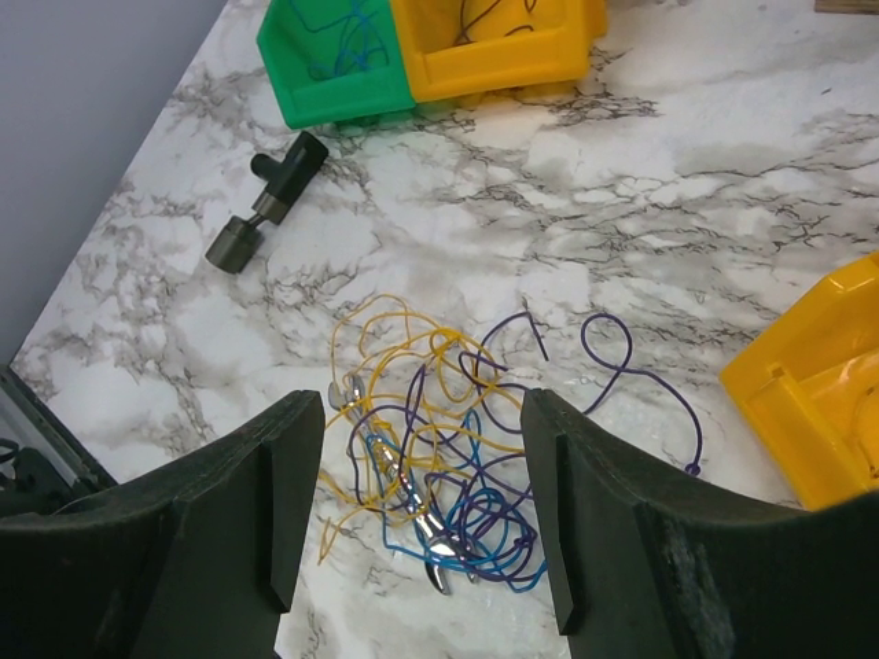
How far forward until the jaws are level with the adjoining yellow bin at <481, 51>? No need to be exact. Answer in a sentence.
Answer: For the fingertips to be even with the adjoining yellow bin at <481, 51>, the arm must advance 27 centimetres.
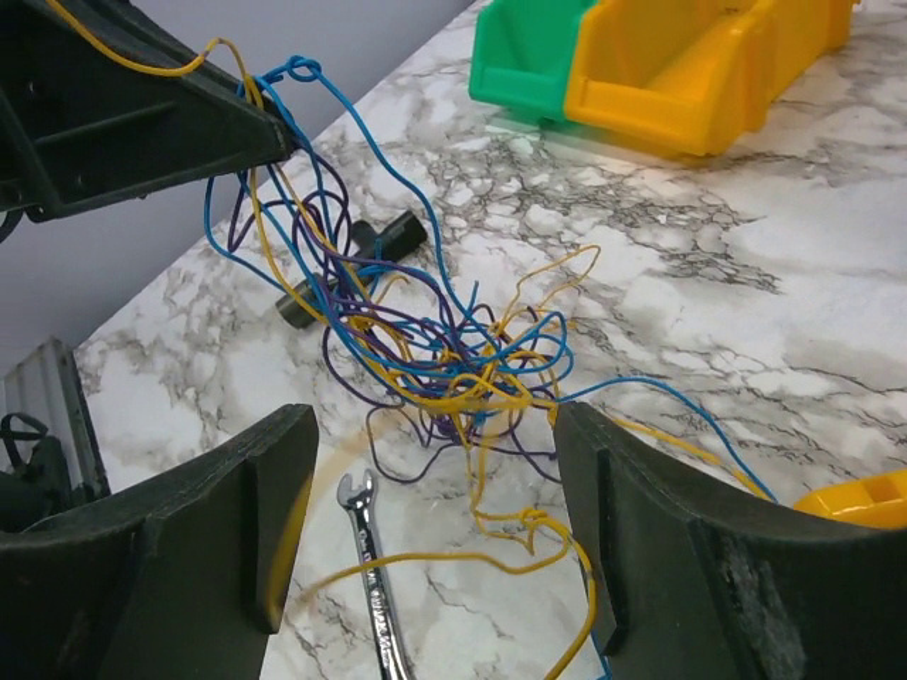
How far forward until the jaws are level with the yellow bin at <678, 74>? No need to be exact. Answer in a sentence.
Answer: For the fingertips to be even with the yellow bin at <678, 74>, the arm must advance 35 centimetres.
